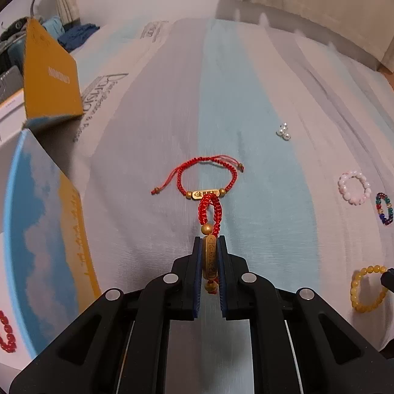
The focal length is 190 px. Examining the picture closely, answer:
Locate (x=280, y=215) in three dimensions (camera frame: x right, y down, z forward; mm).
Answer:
(96, 21, 197)

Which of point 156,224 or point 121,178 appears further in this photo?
point 121,178

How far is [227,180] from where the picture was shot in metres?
0.214

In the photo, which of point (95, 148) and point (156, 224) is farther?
point (95, 148)

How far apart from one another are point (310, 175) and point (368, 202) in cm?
13.0

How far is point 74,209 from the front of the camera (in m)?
0.175

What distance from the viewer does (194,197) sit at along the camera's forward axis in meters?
0.198

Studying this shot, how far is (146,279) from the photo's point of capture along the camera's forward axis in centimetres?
16.4

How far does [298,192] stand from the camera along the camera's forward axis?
21.3 centimetres

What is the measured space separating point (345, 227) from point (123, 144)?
32.8 centimetres

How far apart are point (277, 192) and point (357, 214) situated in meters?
0.144

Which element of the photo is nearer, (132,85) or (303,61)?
(132,85)

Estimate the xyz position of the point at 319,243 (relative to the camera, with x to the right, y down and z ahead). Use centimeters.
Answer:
(14.6, 5.6, 18.2)

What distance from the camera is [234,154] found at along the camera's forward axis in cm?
23.5

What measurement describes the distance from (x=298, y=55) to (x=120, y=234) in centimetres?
85.5

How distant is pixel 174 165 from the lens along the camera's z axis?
22.3 centimetres

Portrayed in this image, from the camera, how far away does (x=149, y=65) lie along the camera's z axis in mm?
387

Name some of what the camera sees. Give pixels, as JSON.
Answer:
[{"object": "red bead bracelet", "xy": [0, 330]}, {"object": "red cord bracelet", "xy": [210, 212]}]
